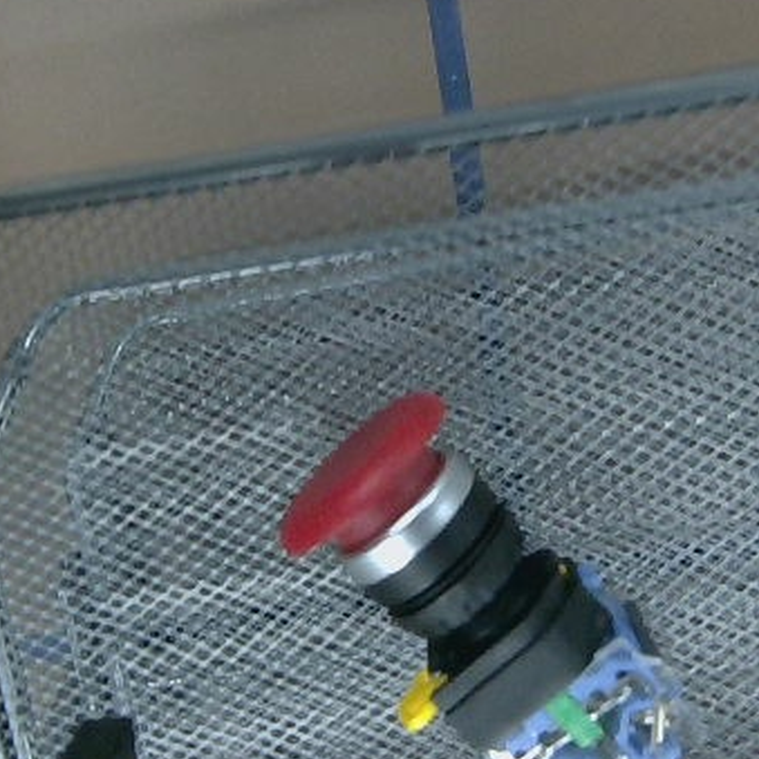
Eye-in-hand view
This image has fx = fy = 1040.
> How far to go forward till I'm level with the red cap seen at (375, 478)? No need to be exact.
7 cm
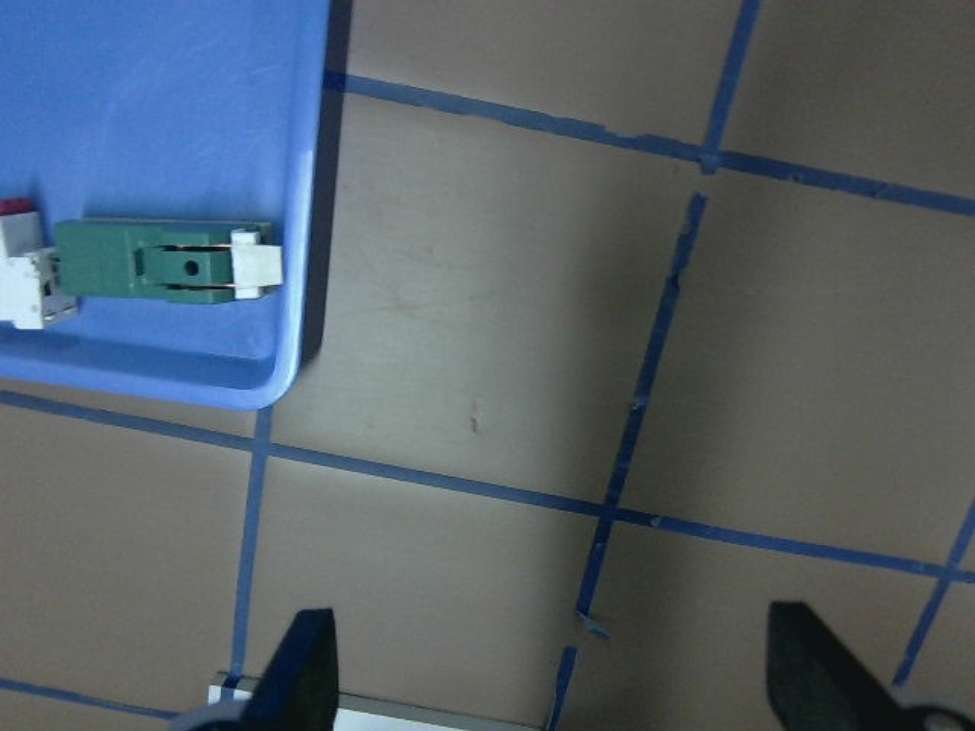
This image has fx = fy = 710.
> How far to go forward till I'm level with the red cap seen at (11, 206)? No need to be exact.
27 cm
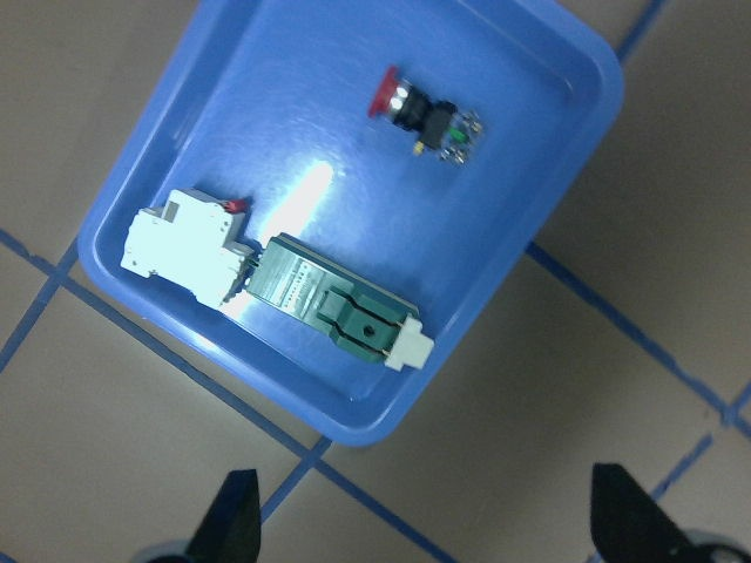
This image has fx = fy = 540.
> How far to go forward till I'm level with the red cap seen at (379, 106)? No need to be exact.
22 cm
